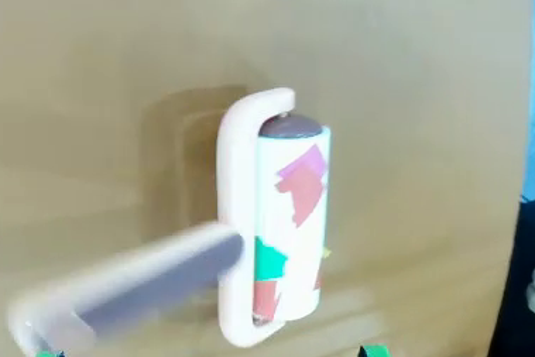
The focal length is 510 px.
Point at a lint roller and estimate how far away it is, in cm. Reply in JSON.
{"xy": [273, 150], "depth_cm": 22.6}
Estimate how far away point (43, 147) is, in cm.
24.0
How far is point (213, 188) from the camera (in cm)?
27.7
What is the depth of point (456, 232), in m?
0.348
